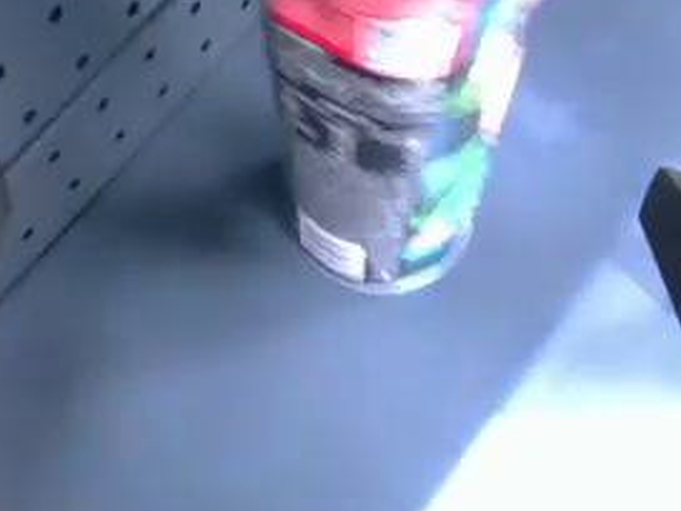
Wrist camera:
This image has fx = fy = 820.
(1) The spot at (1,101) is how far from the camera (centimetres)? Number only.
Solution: 23.8
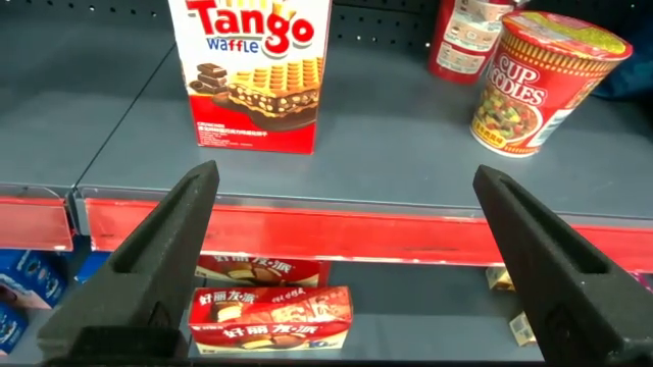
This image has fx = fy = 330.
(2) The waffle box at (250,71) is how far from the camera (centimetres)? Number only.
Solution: 24.8
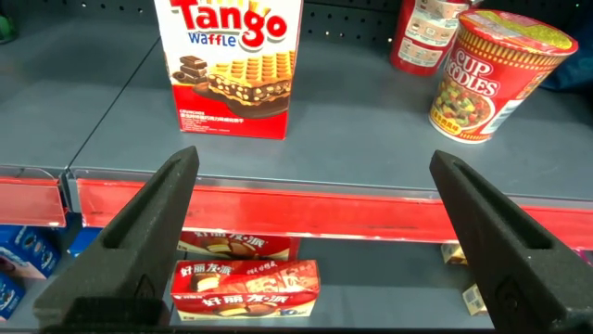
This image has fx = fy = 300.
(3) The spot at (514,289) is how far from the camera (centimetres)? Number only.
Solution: 7.5
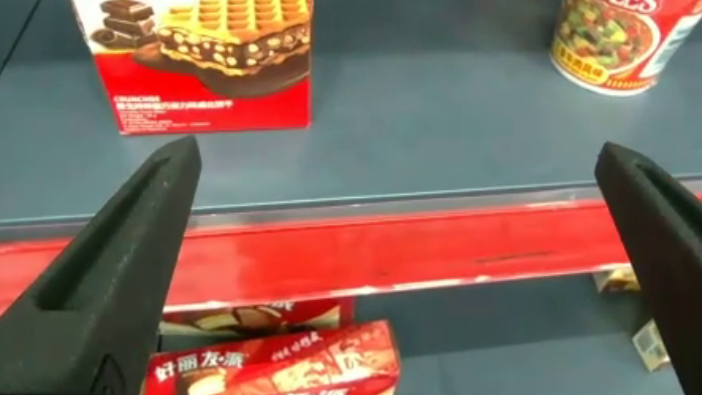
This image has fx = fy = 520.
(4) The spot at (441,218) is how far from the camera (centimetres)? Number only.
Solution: 25.6
